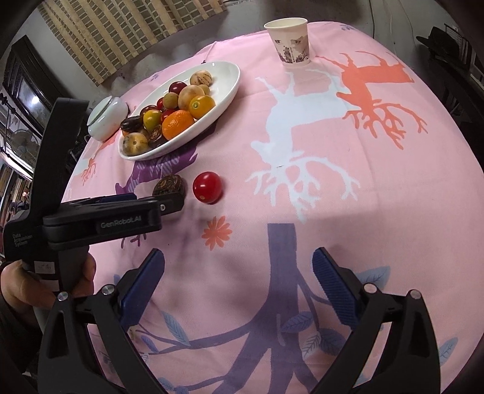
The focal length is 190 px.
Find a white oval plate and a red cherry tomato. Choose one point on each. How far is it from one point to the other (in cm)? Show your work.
White oval plate: at (226, 73), depth ≈ 28.7 cm
Red cherry tomato: at (207, 185), depth ≈ 17.9 cm
Gap in the image plane ≈ 21.8 cm
Depth gap = 28.7 - 17.9 = 10.8 cm
Total distance = √(gap in the image plane² + depth gap²) = √(21.8² + 10.8²) = 24.3 cm
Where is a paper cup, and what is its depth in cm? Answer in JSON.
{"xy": [295, 48], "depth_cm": 21.6}
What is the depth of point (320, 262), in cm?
10.3
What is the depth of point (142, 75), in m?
0.860
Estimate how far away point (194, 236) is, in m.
0.184
